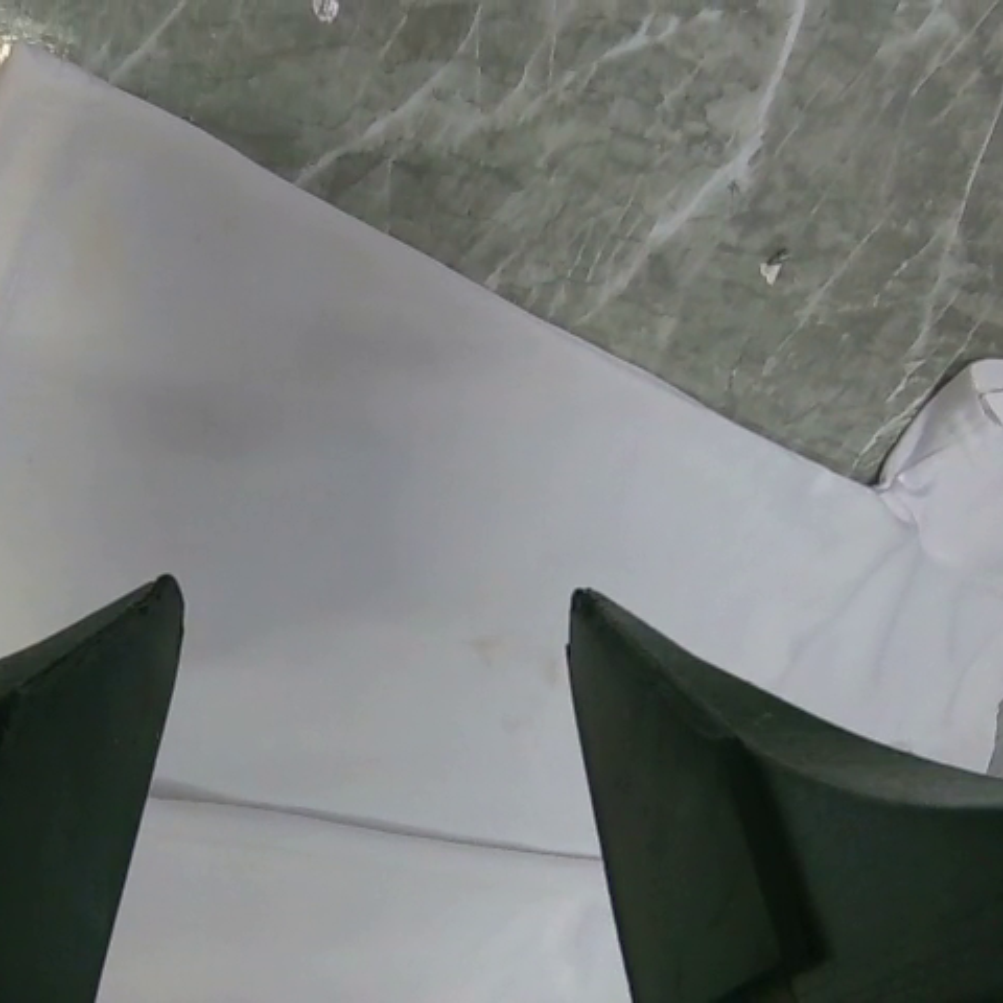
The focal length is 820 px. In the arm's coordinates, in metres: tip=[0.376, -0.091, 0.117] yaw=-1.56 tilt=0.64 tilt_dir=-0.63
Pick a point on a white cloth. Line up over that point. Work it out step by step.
White cloth: pixel (168, 366)
Spot straight below the gripper: (240, 444)
Offset right in the image ≈ -0.018 m
Offset up in the image ≈ 0.024 m
Image right, in the arm's axes = (cos(yaw), sin(yaw)) = (cos(-1.56), sin(-1.56)) = (0.011, -1.000)
Image up, in the arm's axes = (-sin(yaw), cos(yaw)) = (1.000, 0.011)
Move = offset right × image right + offset up × image up = -0.018 × (0.011, -1.000) + 0.024 × (1.000, 0.011) = (0.024, 0.018) m
Goal = tip + move = (0.376, -0.091) + (0.024, 0.018) = (0.400, -0.073) m
Distance to move = √(0.024² + 0.018²) = 0.030 m
Already lined up (within 0.02 m)? 0.030 ≥ 0.02, so no
